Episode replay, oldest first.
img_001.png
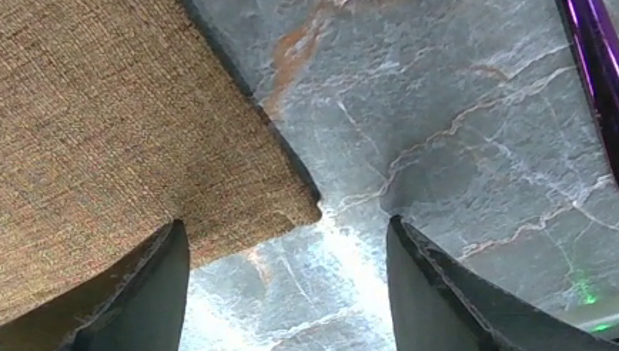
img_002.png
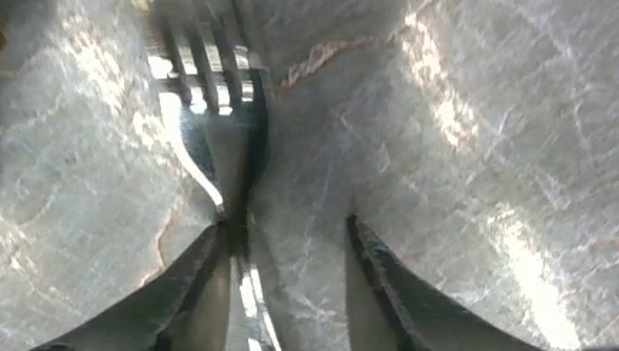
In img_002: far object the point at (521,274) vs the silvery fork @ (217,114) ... the point at (521,274)
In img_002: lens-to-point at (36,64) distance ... 128 millimetres
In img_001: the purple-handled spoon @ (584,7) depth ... 116 millimetres
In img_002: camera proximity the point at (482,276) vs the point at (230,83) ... the point at (230,83)
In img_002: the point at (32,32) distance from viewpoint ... 125 millimetres
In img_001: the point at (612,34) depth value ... 119 millimetres
